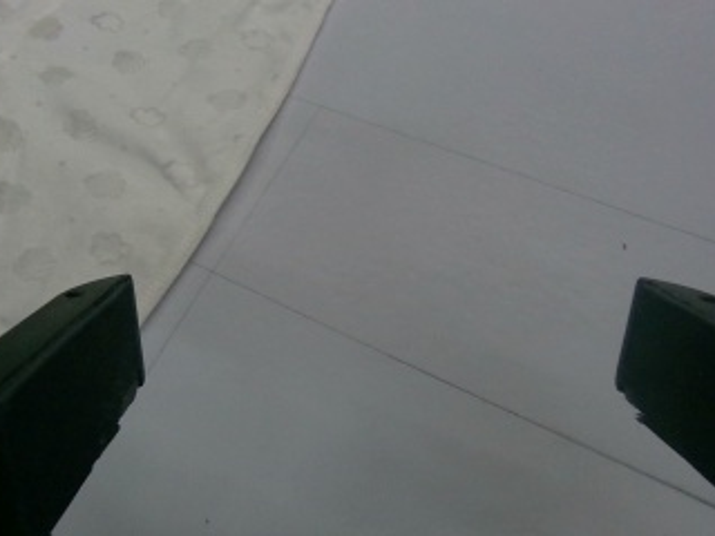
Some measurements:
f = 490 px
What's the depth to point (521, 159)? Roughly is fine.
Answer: 207 millimeters
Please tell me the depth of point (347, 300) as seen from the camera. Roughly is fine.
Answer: 182 millimeters
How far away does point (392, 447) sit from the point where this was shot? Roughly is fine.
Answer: 161 millimeters
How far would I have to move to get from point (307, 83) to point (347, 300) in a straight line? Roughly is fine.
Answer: 110 millimeters
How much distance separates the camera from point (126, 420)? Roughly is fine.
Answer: 164 millimeters
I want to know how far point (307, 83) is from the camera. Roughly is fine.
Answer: 227 millimeters
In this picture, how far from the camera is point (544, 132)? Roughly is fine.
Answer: 212 millimeters
